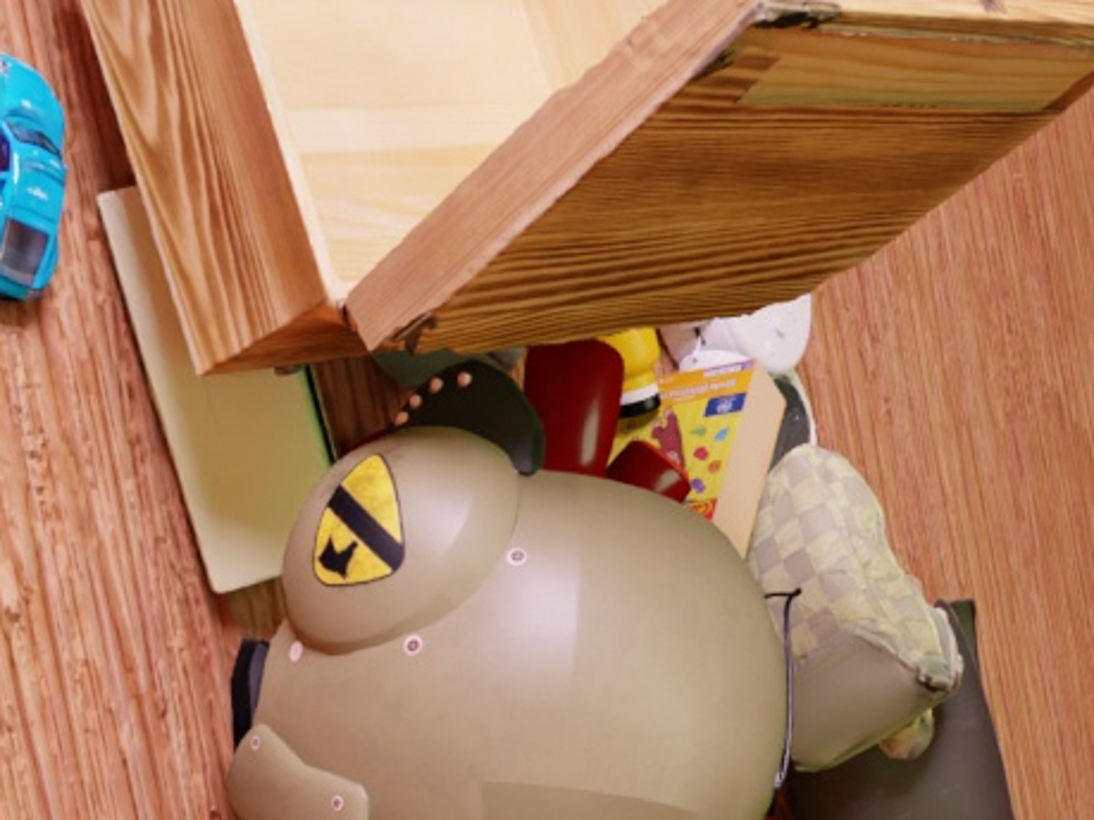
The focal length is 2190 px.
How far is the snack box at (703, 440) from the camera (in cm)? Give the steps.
Opposite edges: (618, 433), (748, 549)
Actual span ≈ 10.3 cm
Apparent span = √((748 − 618)² + (549 − 433)²) = 174 px
Depth = focal length × actual span / apparent span = 2190 × 10.3 / 174 = 129.6 cm
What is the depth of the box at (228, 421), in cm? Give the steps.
Opposite edges: (131, 188), (251, 588)
Actual span ≈ 19.2 cm
Apparent span = √((251 − 131)² + (588 − 188)²) = 418 px
Depth = focal length × actual span / apparent span = 2190 × 19.2 / 418 = 100.6 cm
